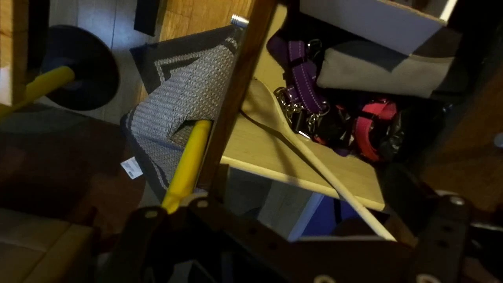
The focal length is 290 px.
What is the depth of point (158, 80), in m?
1.247
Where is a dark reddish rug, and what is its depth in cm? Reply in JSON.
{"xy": [67, 153], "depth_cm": 139.5}
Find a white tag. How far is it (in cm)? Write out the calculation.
Location: (132, 168)
Edges: (127, 159), (136, 178)
Size in the image = sqrt((136 - 127)^2 + (178 - 159)^2) = 21 px
Actual size: about 10.3 cm
Distance = focal length * actual size / size in the image = 290 * 10.3 / 21 = 142.2 cm
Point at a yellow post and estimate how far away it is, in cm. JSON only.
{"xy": [50, 82], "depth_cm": 102.8}
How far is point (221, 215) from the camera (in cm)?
10.6
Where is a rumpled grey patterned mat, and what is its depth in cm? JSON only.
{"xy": [188, 82], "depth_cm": 108.3}
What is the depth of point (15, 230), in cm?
128.4
